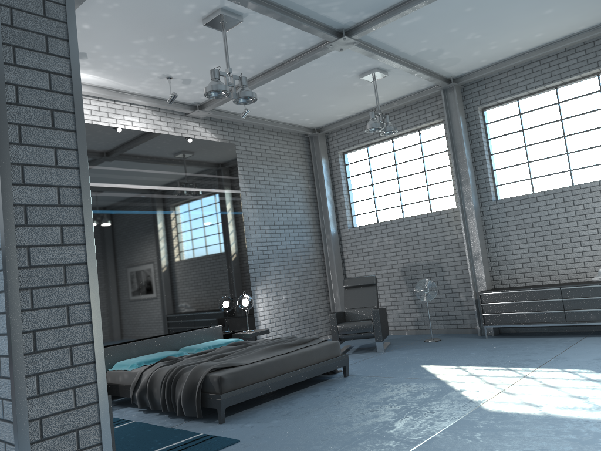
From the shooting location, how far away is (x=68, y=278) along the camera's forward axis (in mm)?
1867

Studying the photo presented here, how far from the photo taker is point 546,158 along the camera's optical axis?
25.1ft

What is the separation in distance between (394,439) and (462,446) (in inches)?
19.8

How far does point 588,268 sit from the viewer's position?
7.13m

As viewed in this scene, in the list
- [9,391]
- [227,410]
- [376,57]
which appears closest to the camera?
[9,391]

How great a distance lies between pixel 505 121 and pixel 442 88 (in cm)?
110

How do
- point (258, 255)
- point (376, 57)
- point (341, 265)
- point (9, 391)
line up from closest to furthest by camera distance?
point (9, 391) → point (376, 57) → point (258, 255) → point (341, 265)

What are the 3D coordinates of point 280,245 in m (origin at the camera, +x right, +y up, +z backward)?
(-0.36, -0.36, -9.15)

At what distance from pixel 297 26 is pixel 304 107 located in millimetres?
3126

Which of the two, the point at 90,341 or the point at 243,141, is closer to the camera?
the point at 90,341

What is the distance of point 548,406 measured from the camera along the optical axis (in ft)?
13.3

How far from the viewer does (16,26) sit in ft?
6.14

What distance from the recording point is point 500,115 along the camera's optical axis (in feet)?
26.6

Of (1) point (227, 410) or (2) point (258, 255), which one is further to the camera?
(2) point (258, 255)

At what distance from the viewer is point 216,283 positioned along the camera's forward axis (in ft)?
25.6

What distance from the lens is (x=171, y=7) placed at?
202 inches

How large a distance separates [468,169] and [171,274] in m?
4.67

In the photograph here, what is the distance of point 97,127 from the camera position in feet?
22.2

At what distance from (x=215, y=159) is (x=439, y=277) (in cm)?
413

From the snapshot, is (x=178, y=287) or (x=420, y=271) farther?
(x=420, y=271)

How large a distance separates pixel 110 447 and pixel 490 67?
7578 mm

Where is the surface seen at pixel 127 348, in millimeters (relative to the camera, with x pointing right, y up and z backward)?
(-2143, -1525, -6454)

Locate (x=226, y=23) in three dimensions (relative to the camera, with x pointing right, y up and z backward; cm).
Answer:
(-78, 212, -548)
